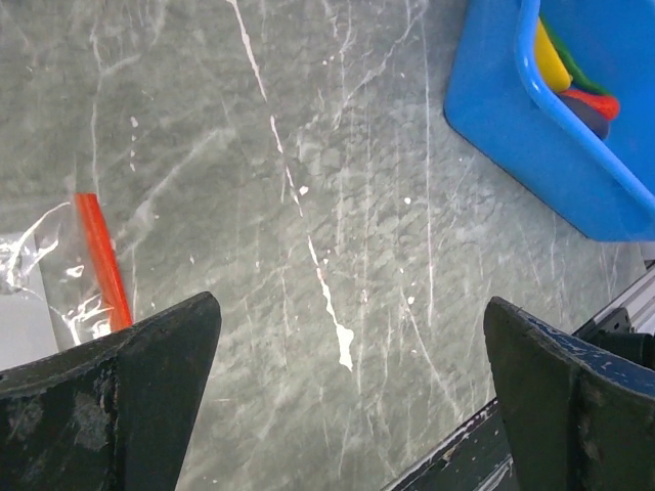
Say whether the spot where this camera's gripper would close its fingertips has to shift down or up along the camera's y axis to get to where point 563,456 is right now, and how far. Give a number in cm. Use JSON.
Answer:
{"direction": "down", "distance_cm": 2.4}

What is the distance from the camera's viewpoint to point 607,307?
0.60m

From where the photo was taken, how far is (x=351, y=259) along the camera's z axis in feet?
1.24

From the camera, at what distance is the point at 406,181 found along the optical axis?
1.392 feet

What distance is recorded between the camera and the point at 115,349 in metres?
0.10

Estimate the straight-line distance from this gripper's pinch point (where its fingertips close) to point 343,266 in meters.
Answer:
0.22

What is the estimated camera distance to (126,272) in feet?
0.94

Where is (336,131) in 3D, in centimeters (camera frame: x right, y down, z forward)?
(0.8, -10.0, 38.8)

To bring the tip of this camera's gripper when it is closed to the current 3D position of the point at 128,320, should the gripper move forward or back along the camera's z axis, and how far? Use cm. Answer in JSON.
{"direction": "forward", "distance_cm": 13.2}

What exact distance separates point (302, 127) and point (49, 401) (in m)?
0.32

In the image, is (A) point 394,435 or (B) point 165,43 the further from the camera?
(A) point 394,435

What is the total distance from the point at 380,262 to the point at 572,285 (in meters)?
0.32

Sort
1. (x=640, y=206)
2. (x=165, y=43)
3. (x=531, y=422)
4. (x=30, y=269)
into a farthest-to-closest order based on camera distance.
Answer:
(x=640, y=206) > (x=165, y=43) > (x=30, y=269) > (x=531, y=422)

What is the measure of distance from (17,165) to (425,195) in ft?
1.05

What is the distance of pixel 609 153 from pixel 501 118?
0.350 ft

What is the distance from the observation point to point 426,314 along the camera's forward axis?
1.353 ft

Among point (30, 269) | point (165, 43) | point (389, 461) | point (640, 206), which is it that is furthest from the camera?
point (640, 206)

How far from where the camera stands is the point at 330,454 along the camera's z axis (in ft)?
1.12

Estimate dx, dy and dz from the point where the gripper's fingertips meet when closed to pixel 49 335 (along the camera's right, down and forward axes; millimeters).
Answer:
(-163, 32, 113)

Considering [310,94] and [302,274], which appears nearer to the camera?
[302,274]

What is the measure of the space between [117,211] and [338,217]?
166 mm

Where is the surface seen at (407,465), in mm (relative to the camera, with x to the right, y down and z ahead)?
(70, 192, 376)

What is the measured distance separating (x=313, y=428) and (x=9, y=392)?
0.29 m

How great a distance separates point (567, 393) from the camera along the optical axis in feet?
0.27

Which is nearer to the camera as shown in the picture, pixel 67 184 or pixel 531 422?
pixel 531 422

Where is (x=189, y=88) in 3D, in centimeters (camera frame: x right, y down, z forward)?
(-9.7, -11.2, 32.5)

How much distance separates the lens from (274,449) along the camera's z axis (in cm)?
31.9
